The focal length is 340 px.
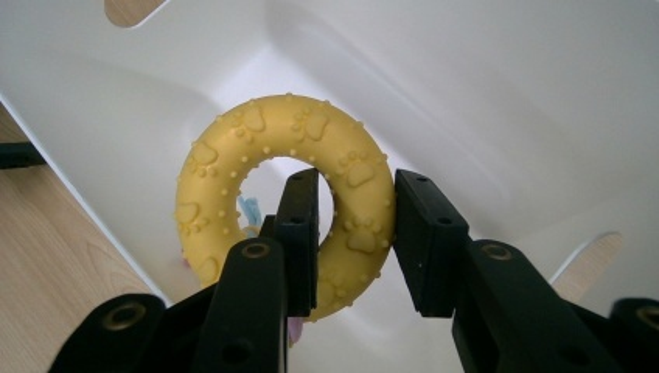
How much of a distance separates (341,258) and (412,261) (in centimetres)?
2.0

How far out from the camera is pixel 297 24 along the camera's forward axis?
0.272 m

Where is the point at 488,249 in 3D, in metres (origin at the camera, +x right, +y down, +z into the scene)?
(0.034, 0.013, 0.072)

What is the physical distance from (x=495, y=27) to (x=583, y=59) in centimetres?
4.4

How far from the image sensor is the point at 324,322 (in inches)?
9.36

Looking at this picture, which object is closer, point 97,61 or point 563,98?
point 563,98

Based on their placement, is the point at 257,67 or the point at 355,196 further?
the point at 257,67

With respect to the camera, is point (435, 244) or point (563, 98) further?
point (563, 98)

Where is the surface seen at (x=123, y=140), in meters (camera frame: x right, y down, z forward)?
(-0.116, -0.026, 0.191)

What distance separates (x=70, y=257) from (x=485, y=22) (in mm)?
321

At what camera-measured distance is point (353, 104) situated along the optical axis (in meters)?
0.265

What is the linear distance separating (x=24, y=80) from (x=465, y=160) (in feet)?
0.835

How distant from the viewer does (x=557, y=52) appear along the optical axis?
151mm

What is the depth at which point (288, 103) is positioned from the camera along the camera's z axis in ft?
0.317

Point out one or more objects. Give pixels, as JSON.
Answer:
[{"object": "yellow rubber ring", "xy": [235, 163]}]

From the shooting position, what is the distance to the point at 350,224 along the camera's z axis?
94 mm

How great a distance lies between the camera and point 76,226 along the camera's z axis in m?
0.261

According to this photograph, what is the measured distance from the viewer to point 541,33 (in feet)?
0.495
